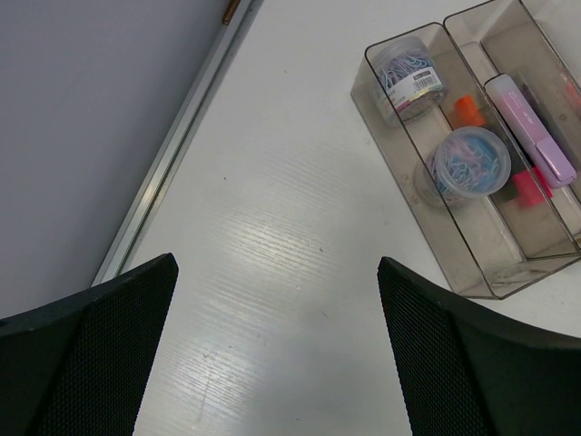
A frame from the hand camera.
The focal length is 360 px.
Q: Is the target, the lilac marker, left or right of where the fingers are?
A: Right.
Q: What is the depth gap between the gripper fingertips and the lilac marker, along the approach direction only?
A: 0.187 meters.
